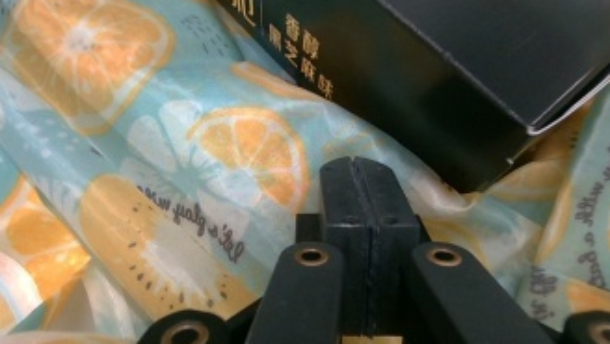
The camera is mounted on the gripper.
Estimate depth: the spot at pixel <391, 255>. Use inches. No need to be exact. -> 3in
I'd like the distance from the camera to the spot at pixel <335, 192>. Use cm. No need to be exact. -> 8cm
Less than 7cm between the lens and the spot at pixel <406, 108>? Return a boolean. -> False
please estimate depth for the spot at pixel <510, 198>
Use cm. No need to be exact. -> 10cm
